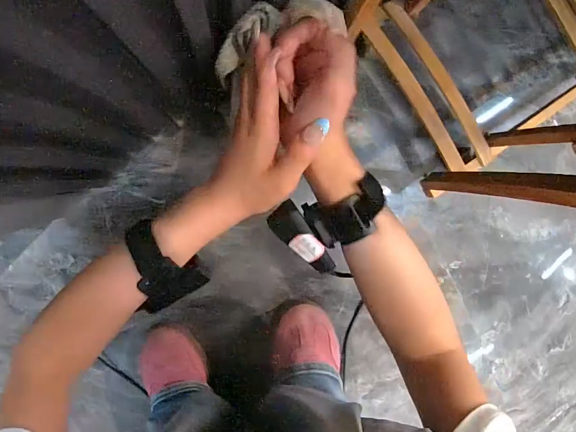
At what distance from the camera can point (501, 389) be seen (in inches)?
23.57

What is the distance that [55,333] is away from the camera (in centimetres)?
23.7

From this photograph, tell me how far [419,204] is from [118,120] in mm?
440

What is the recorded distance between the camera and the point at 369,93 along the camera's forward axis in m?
0.51

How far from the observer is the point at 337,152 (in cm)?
29.1

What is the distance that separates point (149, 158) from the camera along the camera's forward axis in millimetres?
491

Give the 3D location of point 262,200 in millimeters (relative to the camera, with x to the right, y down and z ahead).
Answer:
(-19, -12, 296)

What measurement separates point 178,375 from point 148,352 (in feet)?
0.18

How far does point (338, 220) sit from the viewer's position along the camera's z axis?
0.31 m

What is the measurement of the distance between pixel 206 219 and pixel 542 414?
832mm

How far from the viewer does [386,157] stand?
53.1 centimetres

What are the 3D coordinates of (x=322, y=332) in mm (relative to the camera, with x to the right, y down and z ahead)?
(49, 157, 500)

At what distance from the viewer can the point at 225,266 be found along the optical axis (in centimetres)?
50.9

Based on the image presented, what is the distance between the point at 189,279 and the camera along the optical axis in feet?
1.11

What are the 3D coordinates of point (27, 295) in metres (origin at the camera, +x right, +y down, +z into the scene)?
(-0.405, 0.106, 0.484)
